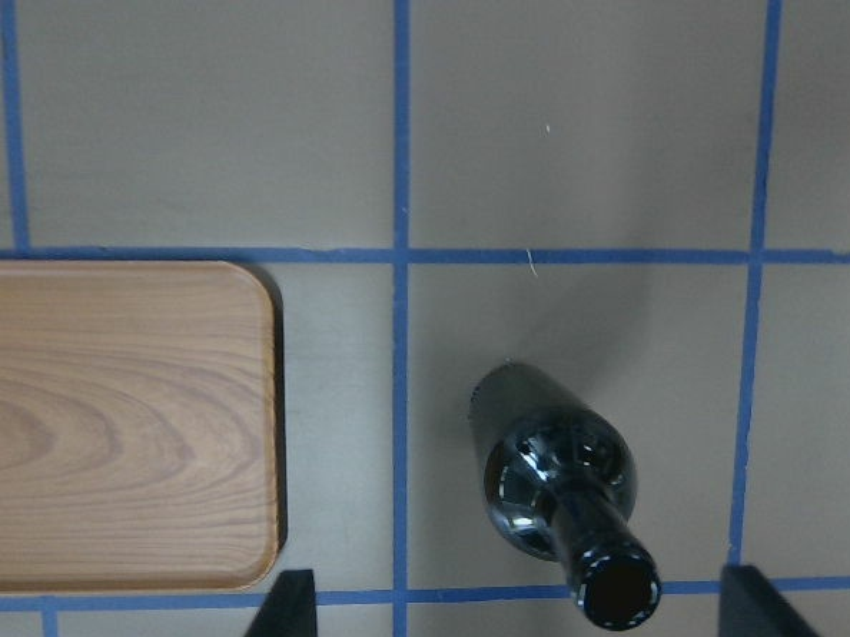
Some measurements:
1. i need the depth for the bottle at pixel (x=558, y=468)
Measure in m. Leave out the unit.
0.286
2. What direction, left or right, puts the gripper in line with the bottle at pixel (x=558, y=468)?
right
